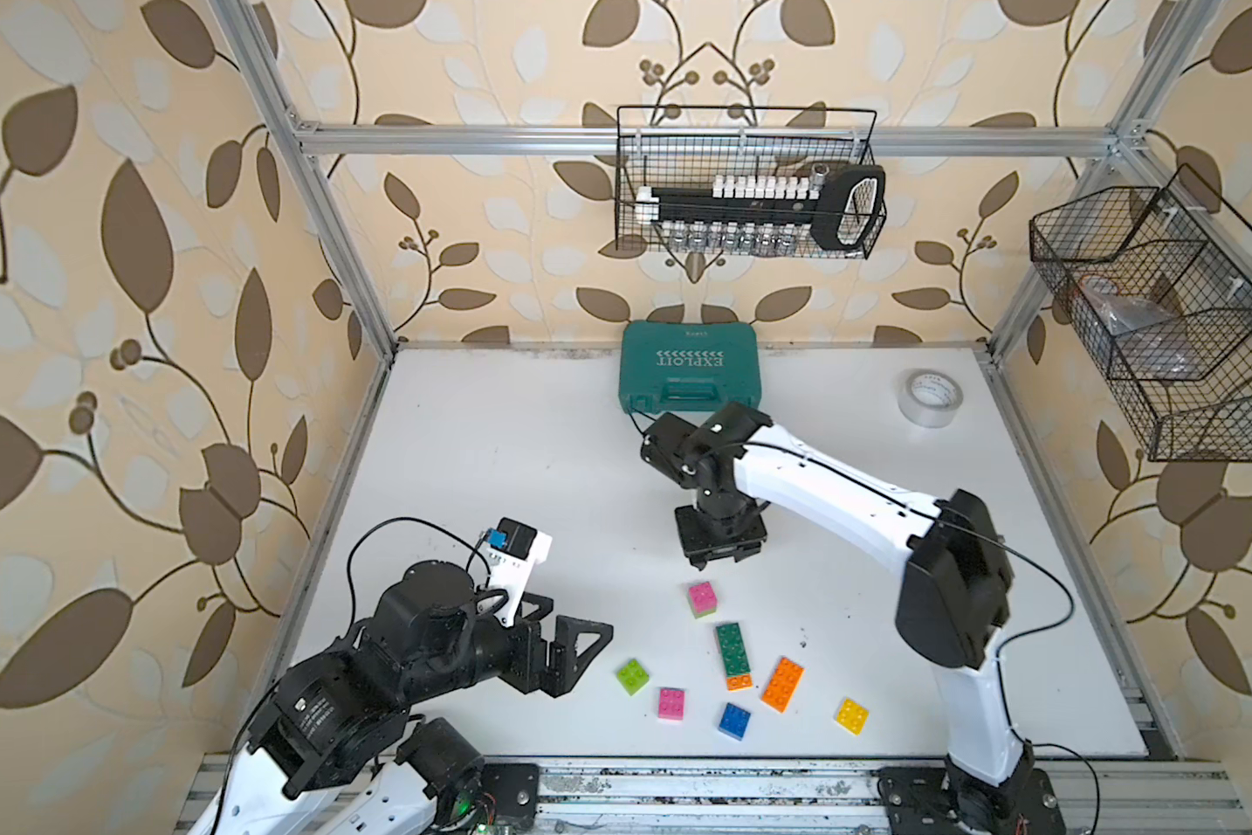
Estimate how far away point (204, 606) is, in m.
0.786
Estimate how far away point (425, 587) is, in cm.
49.2
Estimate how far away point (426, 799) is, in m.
0.627
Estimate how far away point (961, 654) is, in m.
0.514
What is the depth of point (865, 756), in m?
0.793
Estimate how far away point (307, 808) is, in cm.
45.0
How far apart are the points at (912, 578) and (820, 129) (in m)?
0.685
